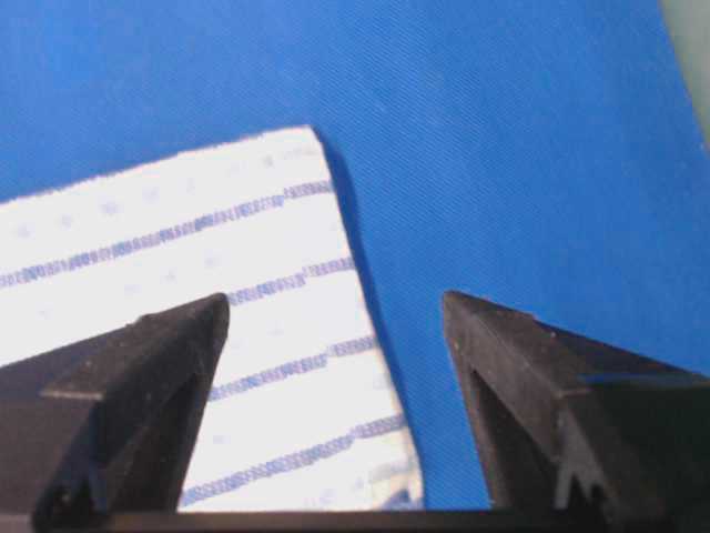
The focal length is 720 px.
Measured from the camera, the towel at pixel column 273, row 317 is 23.9 cm away.
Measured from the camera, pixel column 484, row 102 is 27.0 cm away.
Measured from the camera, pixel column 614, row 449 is 7.8 cm away.
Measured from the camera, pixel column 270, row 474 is 22.8 cm away.
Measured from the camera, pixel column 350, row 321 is 24.1 cm away.
